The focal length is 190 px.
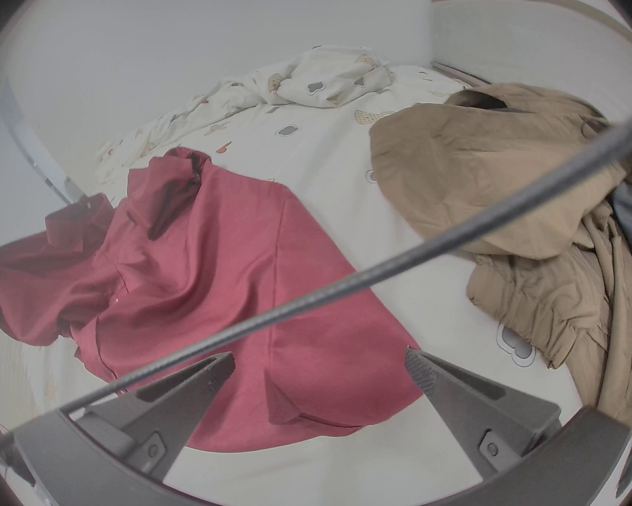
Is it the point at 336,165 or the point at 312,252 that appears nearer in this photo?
the point at 312,252

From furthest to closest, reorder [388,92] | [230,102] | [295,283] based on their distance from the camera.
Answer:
[230,102]
[388,92]
[295,283]

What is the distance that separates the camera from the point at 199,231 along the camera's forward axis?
0.626 feet

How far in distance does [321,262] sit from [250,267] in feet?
0.20

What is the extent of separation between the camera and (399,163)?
0.17 meters

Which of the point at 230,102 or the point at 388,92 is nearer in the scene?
the point at 388,92

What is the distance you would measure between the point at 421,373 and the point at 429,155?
0.534 feet

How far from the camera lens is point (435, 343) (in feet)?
0.34

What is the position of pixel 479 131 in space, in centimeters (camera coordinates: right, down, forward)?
(14.4, -11.0, 12.1)

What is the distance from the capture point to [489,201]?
102mm

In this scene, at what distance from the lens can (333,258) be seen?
129 millimetres

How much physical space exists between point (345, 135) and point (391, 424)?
0.33 metres

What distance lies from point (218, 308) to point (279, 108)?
49.9 centimetres

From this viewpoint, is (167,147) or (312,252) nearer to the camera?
(312,252)

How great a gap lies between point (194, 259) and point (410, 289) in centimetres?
18.8

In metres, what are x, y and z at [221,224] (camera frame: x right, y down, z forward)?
(-0.099, -0.030, 0.191)

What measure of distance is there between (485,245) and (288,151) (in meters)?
0.27

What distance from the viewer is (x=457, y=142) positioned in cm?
13.1

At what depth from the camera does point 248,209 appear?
7.55 inches

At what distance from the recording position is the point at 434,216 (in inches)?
5.15

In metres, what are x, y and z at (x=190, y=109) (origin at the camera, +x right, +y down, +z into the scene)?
(-0.456, -0.522, 0.532)

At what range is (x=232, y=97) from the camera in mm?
497

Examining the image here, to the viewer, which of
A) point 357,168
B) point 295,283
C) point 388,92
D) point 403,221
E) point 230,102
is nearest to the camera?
point 295,283
